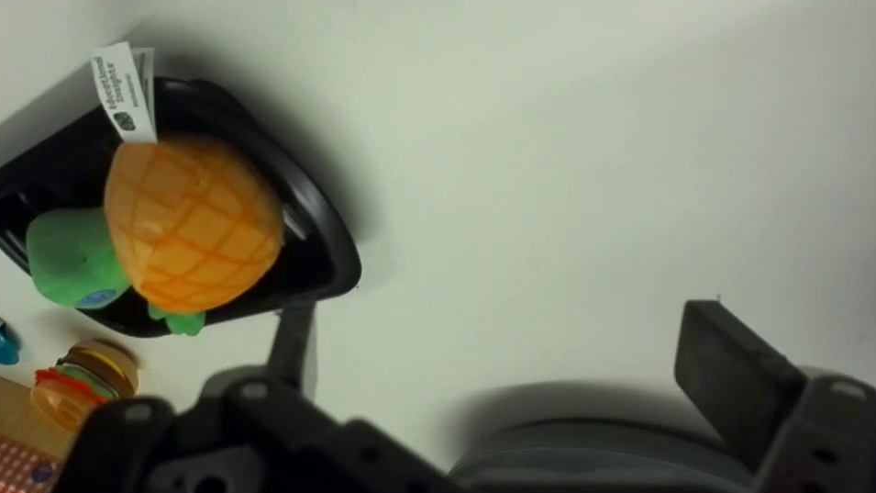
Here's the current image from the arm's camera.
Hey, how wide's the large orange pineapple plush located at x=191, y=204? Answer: 7.6 centimeters, roughly.
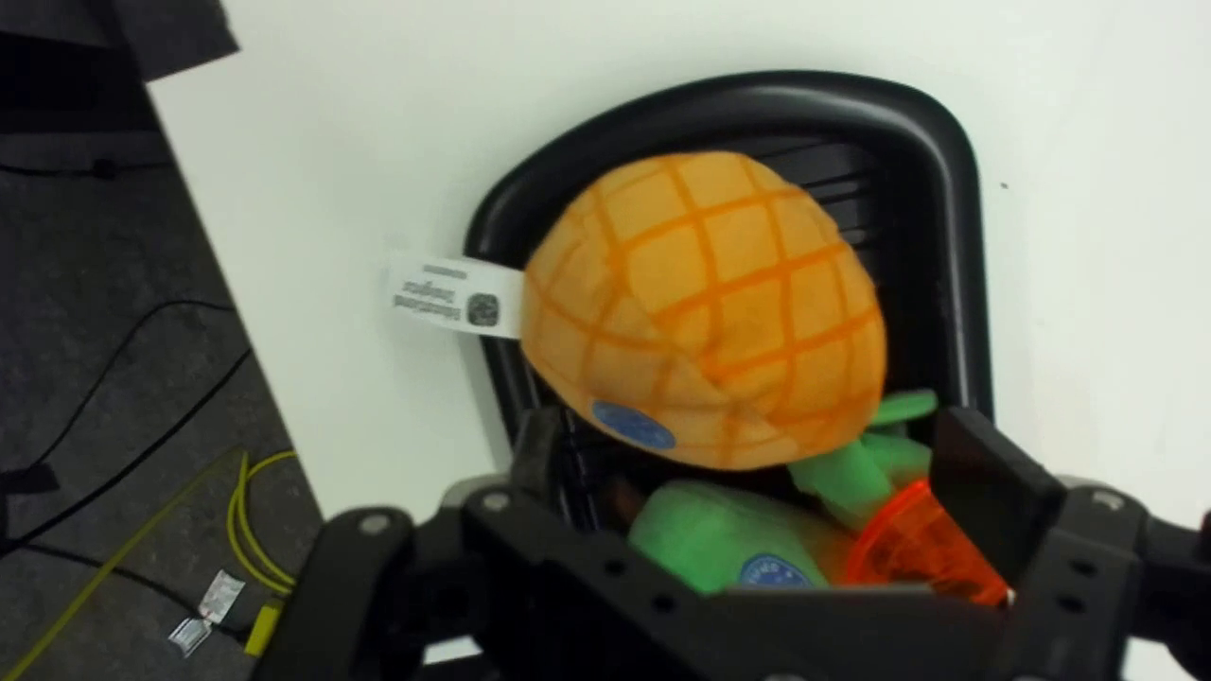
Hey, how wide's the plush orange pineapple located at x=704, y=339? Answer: 8.6 centimeters, roughly.
